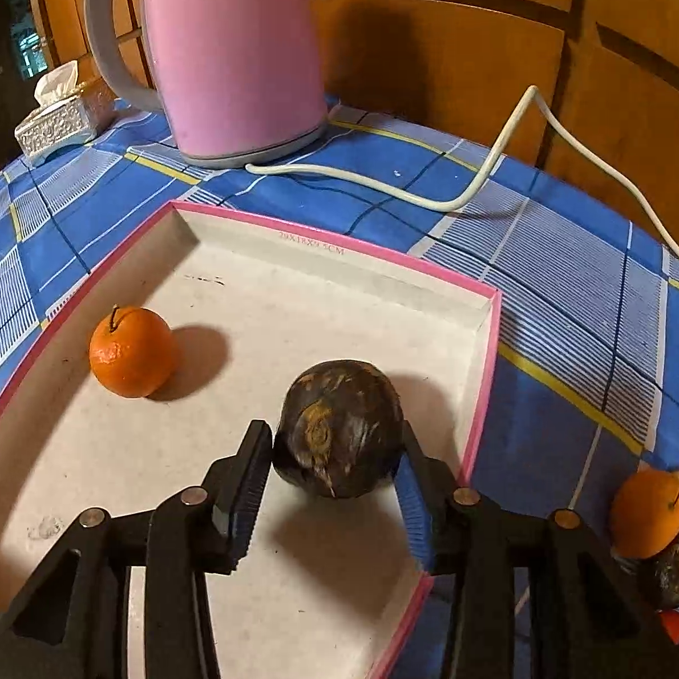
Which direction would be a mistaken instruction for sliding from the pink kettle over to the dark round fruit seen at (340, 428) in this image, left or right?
Left
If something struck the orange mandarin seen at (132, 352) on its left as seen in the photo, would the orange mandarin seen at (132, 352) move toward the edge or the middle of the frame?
The middle
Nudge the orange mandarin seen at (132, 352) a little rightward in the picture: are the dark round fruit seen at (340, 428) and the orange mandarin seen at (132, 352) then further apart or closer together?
Closer together
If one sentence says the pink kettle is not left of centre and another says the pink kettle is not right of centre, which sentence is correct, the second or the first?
The second
